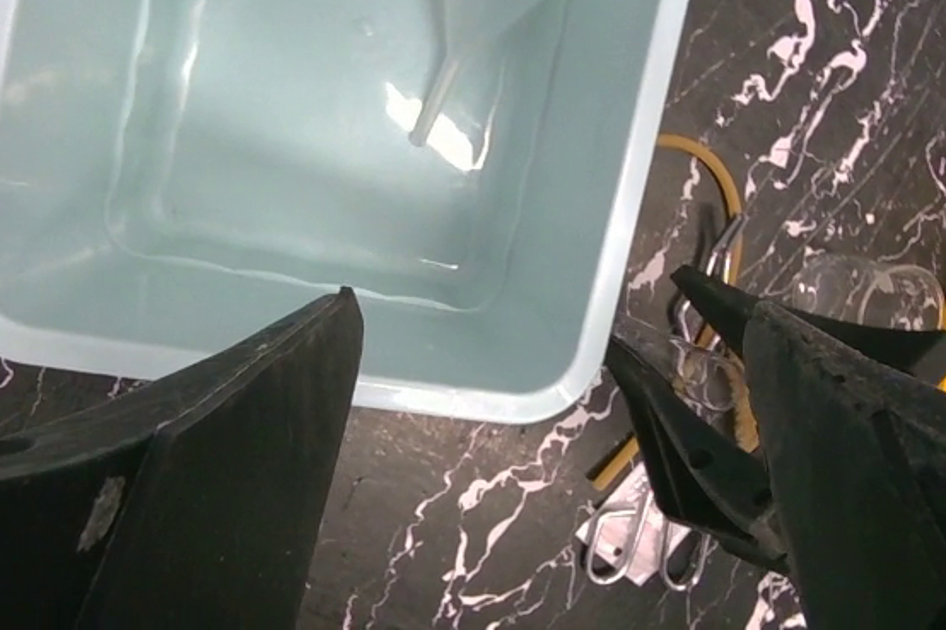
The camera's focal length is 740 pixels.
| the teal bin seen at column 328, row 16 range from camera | 0.364 m. |
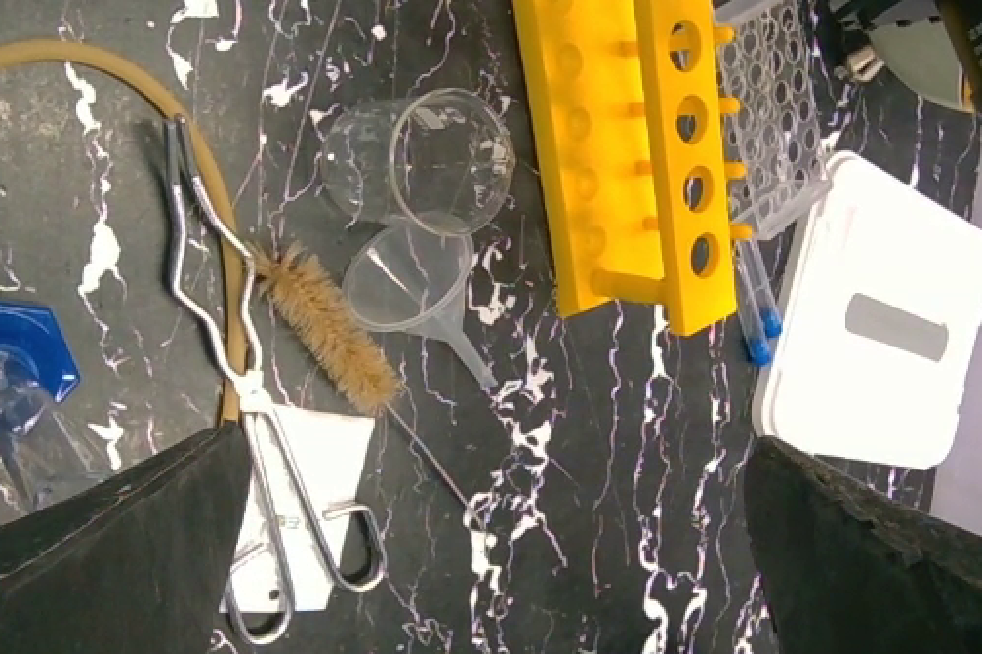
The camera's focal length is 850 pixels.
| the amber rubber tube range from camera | 0.298 m. |
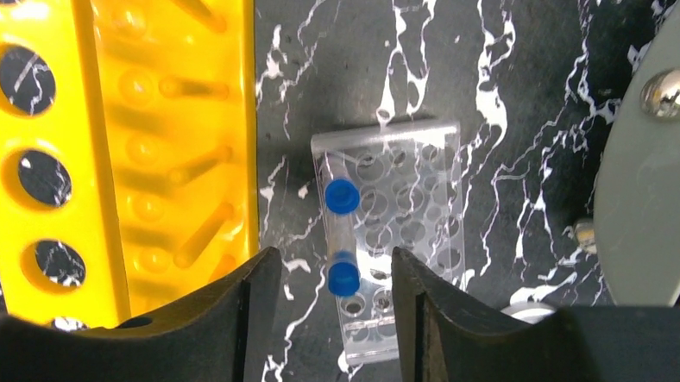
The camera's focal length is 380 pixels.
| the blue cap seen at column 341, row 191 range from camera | 0.138 m. |
